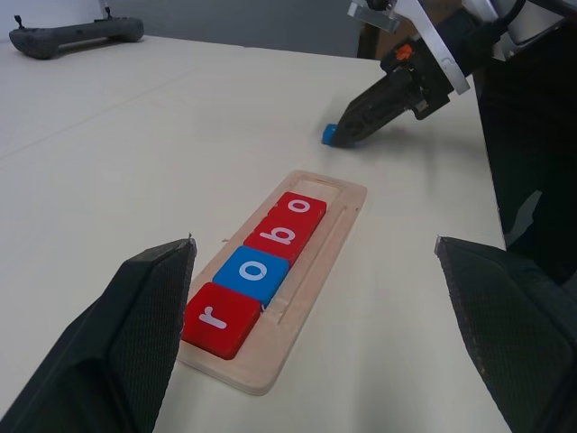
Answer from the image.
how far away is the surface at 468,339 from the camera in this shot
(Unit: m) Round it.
0.09 m

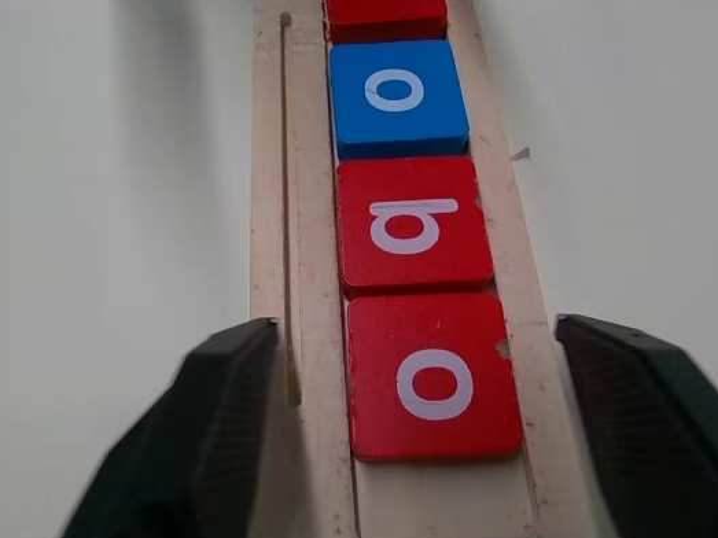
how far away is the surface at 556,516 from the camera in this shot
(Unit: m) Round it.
0.09 m

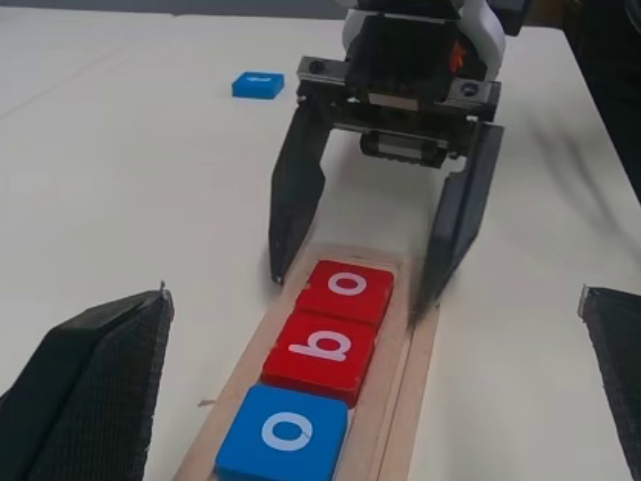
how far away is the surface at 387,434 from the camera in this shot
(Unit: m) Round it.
0.16 m

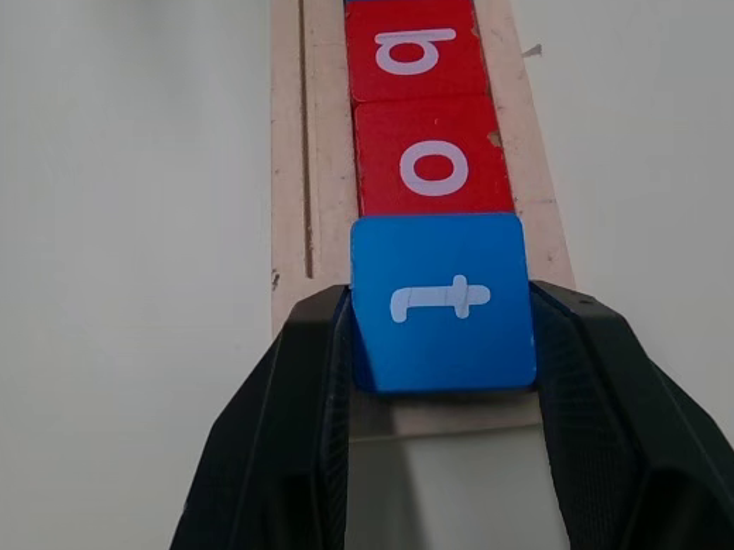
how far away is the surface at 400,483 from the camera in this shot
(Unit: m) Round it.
0.10 m

